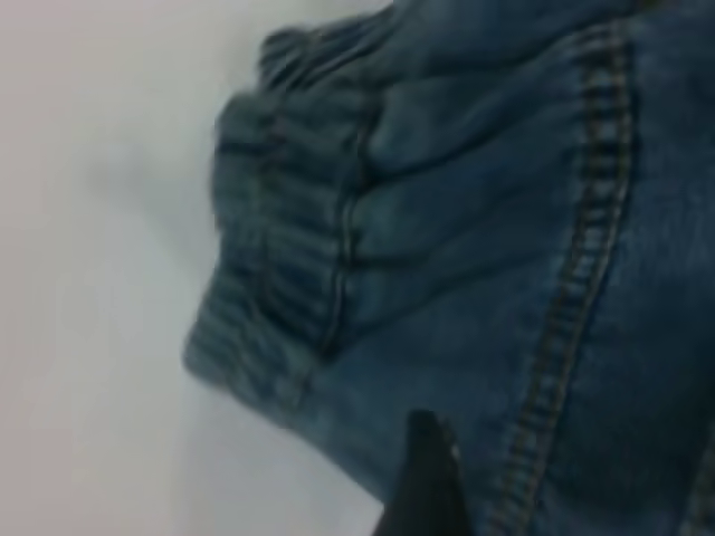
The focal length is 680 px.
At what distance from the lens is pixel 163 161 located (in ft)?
0.952

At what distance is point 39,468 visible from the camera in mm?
347

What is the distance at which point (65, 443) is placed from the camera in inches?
13.39

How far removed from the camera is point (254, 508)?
1.033 feet

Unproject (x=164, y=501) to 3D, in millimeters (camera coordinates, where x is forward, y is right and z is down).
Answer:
(327, -89, 109)

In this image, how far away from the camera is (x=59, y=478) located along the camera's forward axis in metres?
0.346

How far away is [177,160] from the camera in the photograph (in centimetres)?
28.9

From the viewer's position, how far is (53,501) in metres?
0.349

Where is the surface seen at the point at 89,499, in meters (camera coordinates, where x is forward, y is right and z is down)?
(0.342, -0.130, 0.113)

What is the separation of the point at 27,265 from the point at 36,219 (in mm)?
24

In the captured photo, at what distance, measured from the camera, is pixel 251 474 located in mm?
313

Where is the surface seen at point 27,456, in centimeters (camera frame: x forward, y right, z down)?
(34.7, -16.4, 9.2)

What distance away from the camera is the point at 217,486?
31.9 cm
